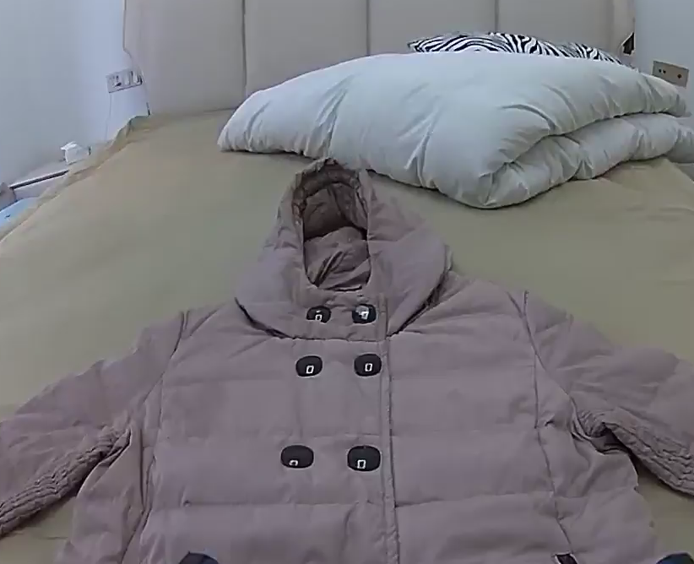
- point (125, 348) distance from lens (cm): 59.9
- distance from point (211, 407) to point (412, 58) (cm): 82.8
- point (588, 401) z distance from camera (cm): 41.1
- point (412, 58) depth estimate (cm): 100.2
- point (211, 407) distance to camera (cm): 46.1
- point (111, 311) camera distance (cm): 68.7
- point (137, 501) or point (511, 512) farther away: point (137, 501)
